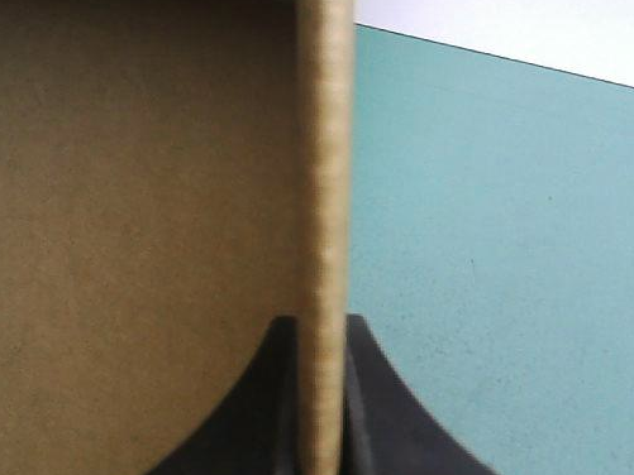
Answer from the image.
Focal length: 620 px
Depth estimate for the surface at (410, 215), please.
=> The surface at (410, 215) has a depth from the camera of 0.50 metres.
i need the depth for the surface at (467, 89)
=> Relative to the camera, the surface at (467, 89) sits at a depth of 0.56 metres.
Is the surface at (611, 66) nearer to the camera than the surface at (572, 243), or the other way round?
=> Out of the surface at (572, 243) and the surface at (611, 66), closest to the camera is the surface at (572, 243).
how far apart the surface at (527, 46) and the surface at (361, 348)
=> Measured point to point, the surface at (527, 46) and the surface at (361, 348) are 0.55 metres apart.
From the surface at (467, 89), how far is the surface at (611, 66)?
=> A straight line from the surface at (467, 89) to the surface at (611, 66) would be 0.14 metres long.
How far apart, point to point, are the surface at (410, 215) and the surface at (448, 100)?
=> The surface at (410, 215) and the surface at (448, 100) sit about 0.13 metres from each other.
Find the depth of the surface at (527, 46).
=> The distance from the camera to the surface at (527, 46) is 0.59 metres.
